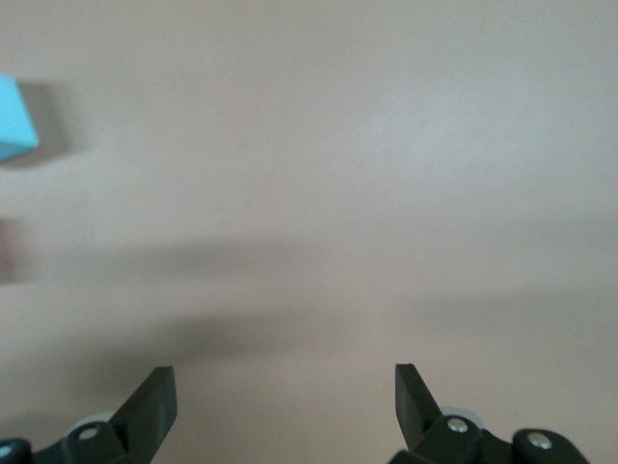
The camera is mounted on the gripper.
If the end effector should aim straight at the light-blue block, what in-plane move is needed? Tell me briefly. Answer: 23.2 cm left and 12.4 cm up in the tool frame.
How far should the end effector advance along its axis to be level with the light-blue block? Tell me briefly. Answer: Close to 16.2 cm.
